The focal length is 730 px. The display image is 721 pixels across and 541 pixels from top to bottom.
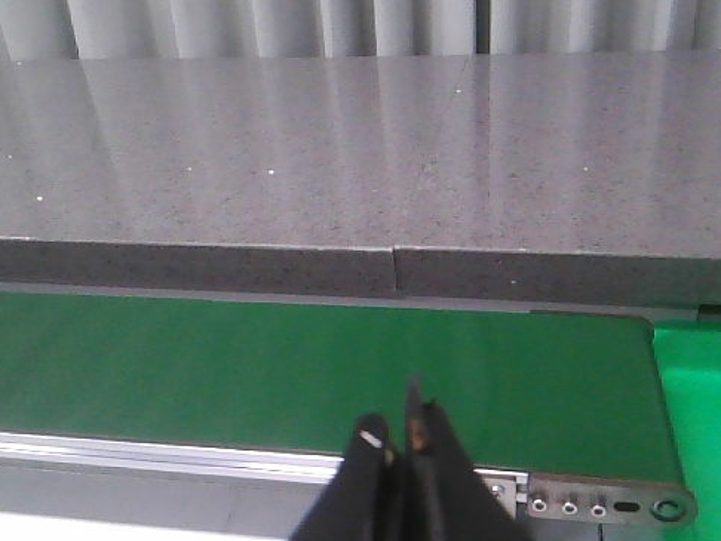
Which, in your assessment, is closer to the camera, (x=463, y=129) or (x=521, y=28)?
(x=463, y=129)

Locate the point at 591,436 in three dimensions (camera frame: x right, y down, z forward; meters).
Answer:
(0.125, 0.090, 0.393)

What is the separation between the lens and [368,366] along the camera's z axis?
0.462m

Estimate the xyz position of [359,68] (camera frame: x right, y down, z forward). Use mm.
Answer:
(-1, -289, 1049)

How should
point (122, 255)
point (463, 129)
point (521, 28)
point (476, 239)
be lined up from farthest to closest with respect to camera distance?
point (521, 28), point (463, 129), point (122, 255), point (476, 239)

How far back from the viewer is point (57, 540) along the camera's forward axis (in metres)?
0.455

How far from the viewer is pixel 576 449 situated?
15.16 inches

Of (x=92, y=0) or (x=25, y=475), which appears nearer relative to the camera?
(x=25, y=475)

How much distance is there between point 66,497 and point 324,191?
0.316 meters

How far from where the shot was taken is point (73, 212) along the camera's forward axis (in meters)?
0.653

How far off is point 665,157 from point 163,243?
45.1 centimetres

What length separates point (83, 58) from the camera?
117.7 cm

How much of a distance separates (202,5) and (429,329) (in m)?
0.787

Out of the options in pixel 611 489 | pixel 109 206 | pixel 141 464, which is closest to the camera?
pixel 611 489

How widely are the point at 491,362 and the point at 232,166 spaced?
1.240 feet

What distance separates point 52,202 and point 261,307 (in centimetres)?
26.8

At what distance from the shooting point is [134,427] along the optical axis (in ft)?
1.415

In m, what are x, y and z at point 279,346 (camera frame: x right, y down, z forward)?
(-0.054, 0.050, 0.489)

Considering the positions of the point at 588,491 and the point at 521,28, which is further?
the point at 521,28

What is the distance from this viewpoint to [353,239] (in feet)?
1.855

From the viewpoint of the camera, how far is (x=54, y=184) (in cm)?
71.5

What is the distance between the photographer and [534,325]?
0.483m

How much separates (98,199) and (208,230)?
0.142m
